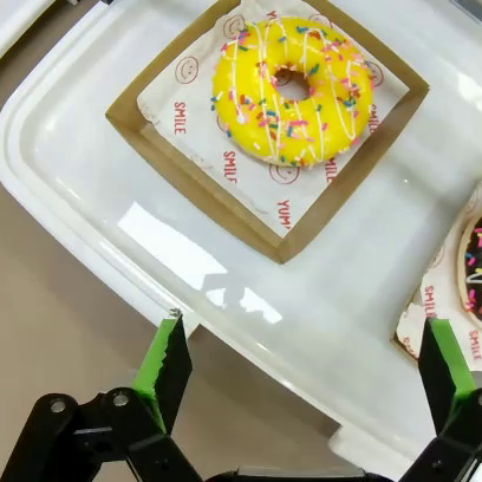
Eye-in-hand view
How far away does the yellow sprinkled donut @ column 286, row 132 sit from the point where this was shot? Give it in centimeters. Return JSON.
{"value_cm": 22.6}

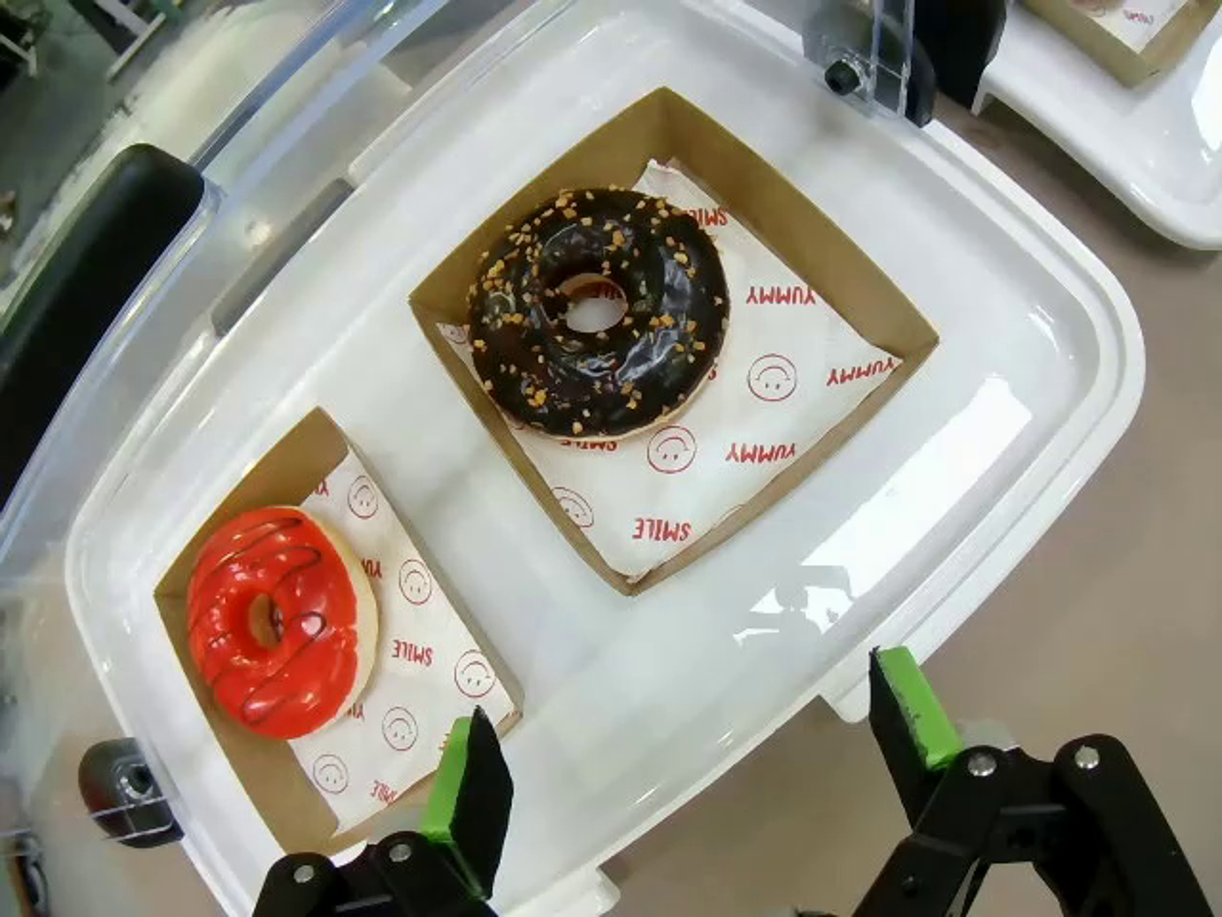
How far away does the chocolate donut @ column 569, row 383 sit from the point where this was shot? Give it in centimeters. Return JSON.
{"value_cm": 22.4}

